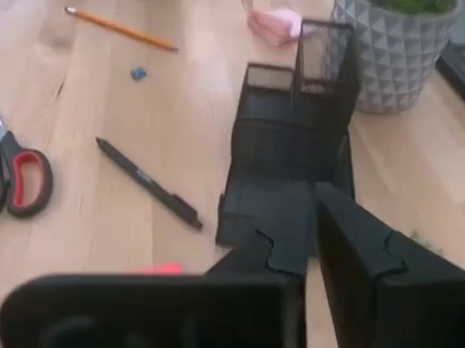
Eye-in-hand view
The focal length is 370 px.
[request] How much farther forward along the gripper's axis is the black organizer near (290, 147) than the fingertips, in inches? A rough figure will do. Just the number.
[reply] 9
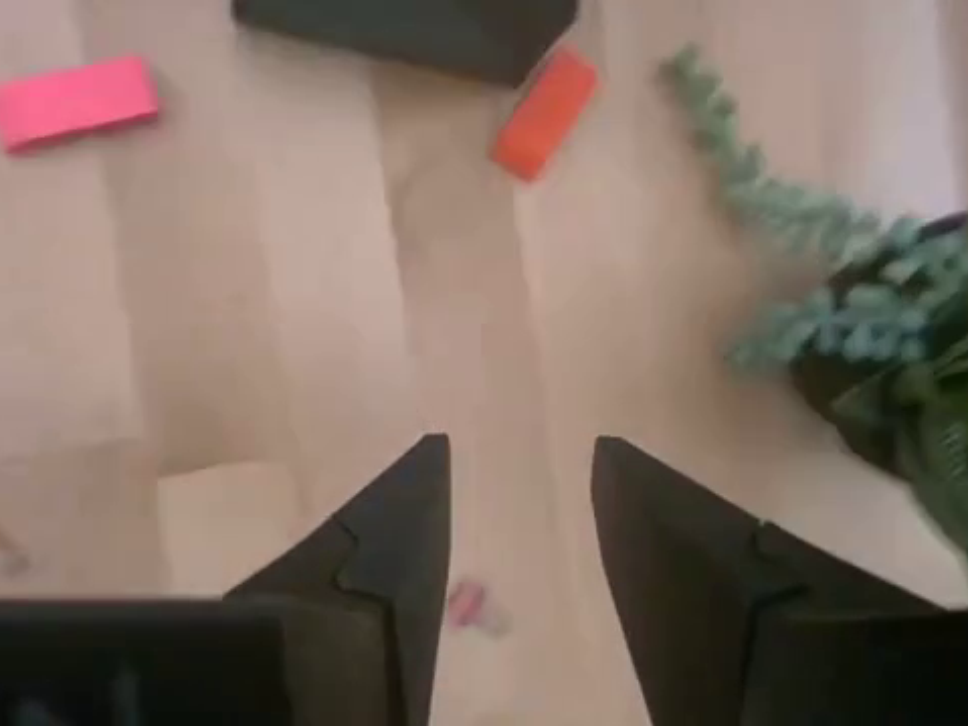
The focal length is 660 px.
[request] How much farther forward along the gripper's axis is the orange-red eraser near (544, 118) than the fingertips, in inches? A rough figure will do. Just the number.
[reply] 6
